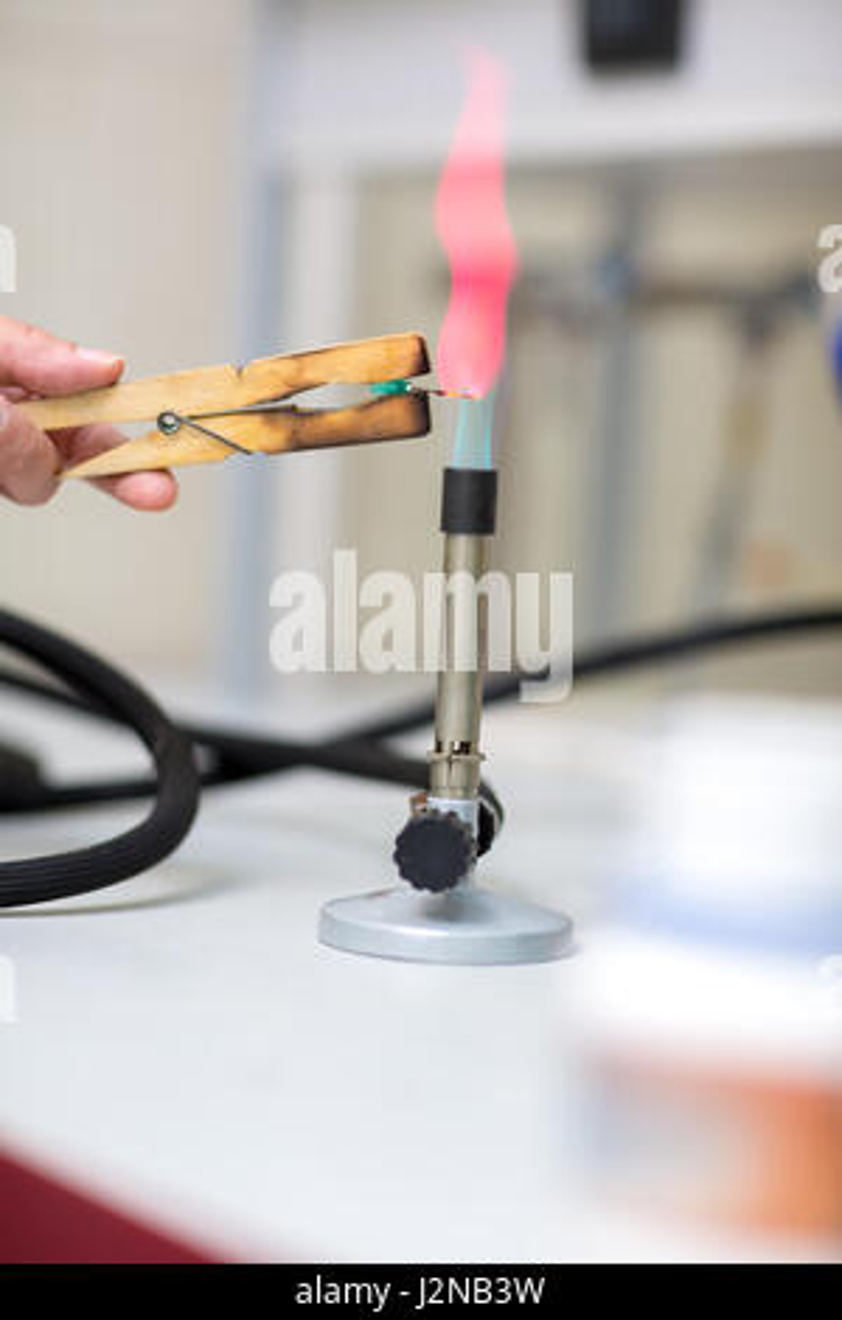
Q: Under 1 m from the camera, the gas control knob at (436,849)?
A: yes
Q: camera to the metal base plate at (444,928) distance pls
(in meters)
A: about 0.801 m
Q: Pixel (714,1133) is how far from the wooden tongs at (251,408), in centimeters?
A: about 27.9 cm
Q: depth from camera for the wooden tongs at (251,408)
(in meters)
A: about 0.793 m
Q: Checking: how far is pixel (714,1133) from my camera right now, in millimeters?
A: about 654 mm
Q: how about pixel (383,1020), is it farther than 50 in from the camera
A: no
